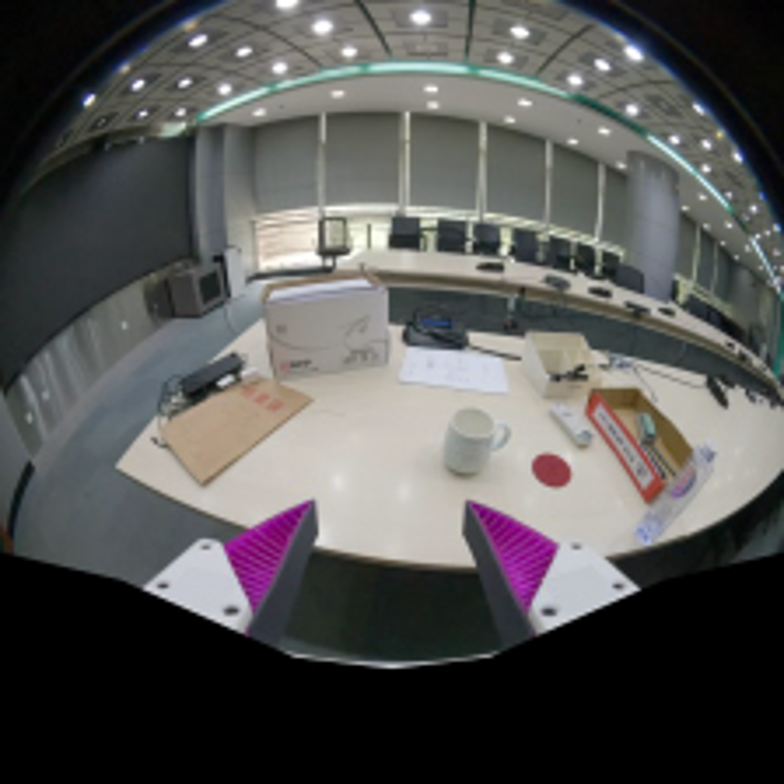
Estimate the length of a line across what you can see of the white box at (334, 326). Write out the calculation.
Physical span ≈ 31.3 cm
Opposite edges: (266, 335), (388, 320)
Apparent span = √((388 − 266)² + (335 − 320)²) = 123 px
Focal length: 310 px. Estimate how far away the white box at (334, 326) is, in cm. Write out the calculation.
Depth = focal length × physical span ÷ apparent span = 310 × 31.3 ÷ 123 = 78.9 cm
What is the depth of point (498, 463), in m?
0.57
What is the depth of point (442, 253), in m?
2.60
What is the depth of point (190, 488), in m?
0.48
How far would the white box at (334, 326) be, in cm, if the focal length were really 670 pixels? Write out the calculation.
Depth = focal length × physical span ÷ apparent span = 670 × 31.3 ÷ 123 = 170.5 cm
